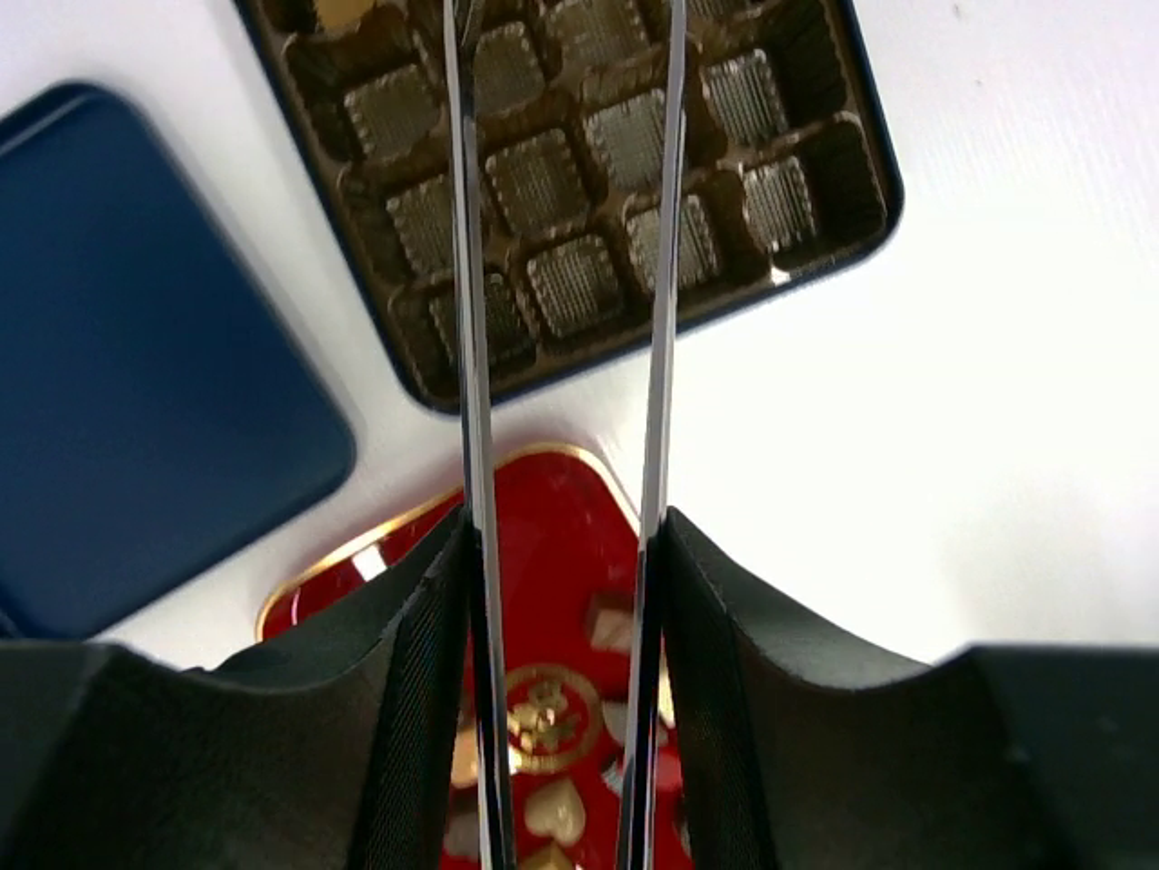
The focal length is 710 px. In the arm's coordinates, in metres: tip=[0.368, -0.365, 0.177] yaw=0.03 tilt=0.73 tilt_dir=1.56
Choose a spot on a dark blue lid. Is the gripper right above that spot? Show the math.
Dark blue lid: pixel (171, 430)
Going straight down, the gripper lands at: (556, 429)
Offset right in the image ≈ -0.163 m
Offset up in the image ≈ 0.000 m
Image right, in the arm's axes = (cos(yaw), sin(yaw)) = (cos(0.03), sin(0.03)) = (1.000, 0.030)
Image up, in the arm's axes = (-sin(yaw), cos(yaw)) = (-0.030, 1.000)
Move = offset right × image right + offset up × image up = -0.163 × (1.000, 0.030) + 0.000 × (-0.030, 1.000) = (-0.163, -0.005) m
Goal = tip + move = (0.368, -0.365) + (-0.163, -0.005) = (0.205, -0.370) m
Length of the move = √((-0.163)² + (-0.005)²) = 0.163 m
Lined up (within 0.02 m)? 0.163 ≥ 0.02, so no
